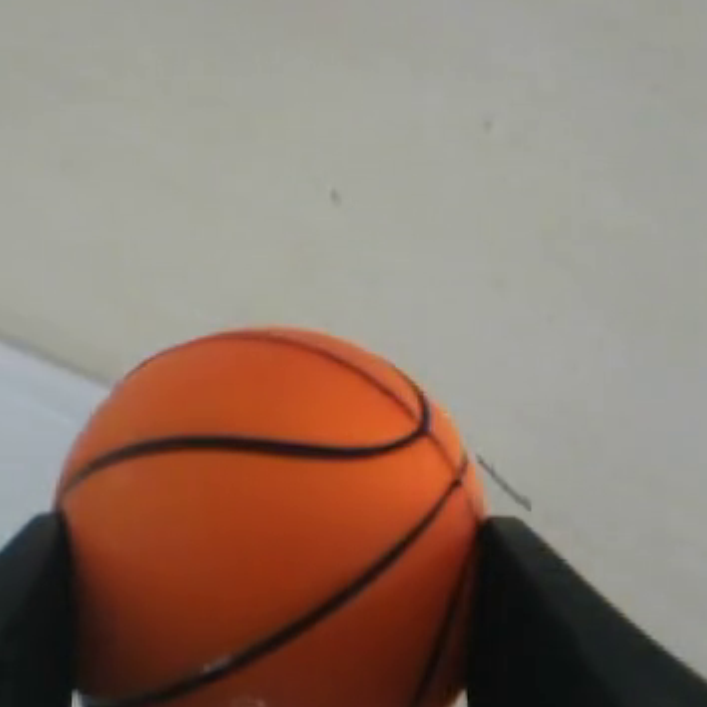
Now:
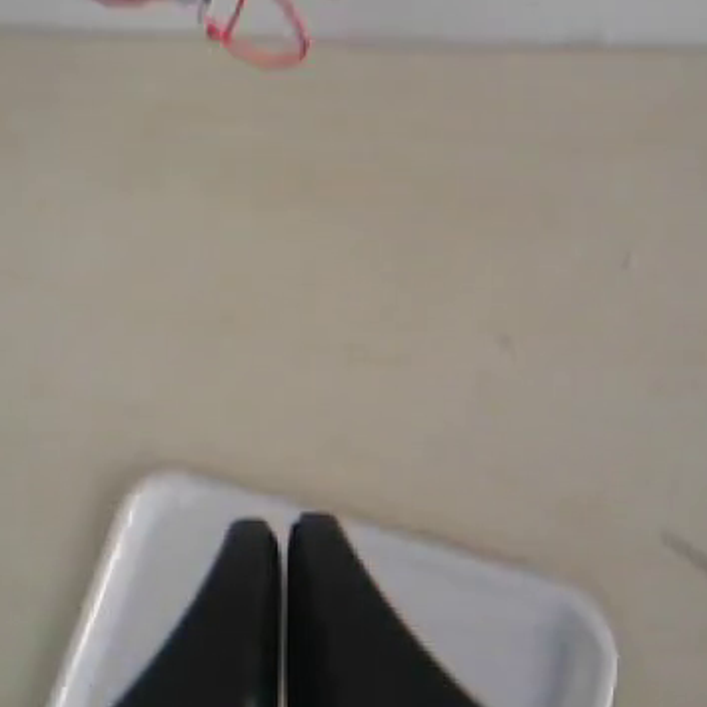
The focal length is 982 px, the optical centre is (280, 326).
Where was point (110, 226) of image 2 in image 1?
out of view
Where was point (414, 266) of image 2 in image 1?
[245, 82]
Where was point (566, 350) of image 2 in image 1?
[419, 213]
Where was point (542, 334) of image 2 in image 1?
[393, 190]
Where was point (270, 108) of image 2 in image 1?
out of view
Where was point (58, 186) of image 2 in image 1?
out of view
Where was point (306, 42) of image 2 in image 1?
out of view
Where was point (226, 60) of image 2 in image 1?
out of view
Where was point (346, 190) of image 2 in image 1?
out of view
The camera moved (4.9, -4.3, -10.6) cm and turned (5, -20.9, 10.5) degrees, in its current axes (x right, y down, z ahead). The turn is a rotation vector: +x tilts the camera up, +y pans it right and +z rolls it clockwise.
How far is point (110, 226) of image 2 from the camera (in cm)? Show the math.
Same point in image 1: out of view, so can't triangulate
Depth: about 62.3 cm
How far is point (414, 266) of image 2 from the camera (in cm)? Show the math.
Same point in image 1: (245, 82)
Lens distortion: small
Without the rotation = (245, 82) rotated by (-5, 20.9, -10.5) degrees = (572, 139)
Parallax in x = 572 - 414 = 158 px
Pixels from centre = 572 - 280 = 292 px
Depth = (focal length * move right - pixels from centre * move ahead) / parallax = (982 * 4.9 - 292 * (-10.6)) / 158 = (4811.8 - (-3095.2)) / 158 = 7907 / 158 = 50.0 cm
